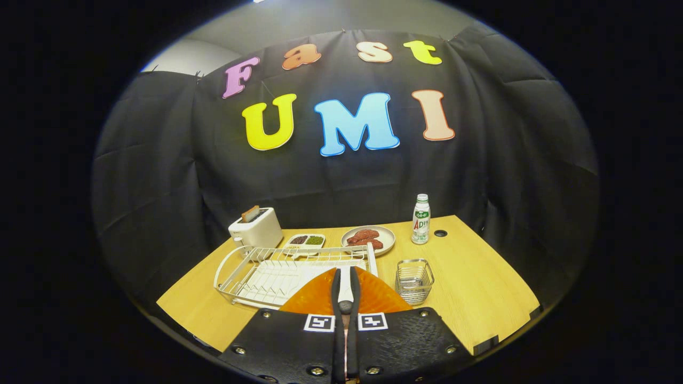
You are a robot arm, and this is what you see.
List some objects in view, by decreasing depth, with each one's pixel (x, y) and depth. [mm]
yellow letter U: [256, 137]; 742 mm
blue letter M: [372, 113]; 673 mm
white round plate: [387, 237]; 652 mm
white toaster: [265, 231]; 608 mm
white divided tray: [291, 249]; 558 mm
white green bottle: [421, 212]; 533 mm
white dish rack: [265, 277]; 452 mm
metal wire basket: [414, 279]; 366 mm

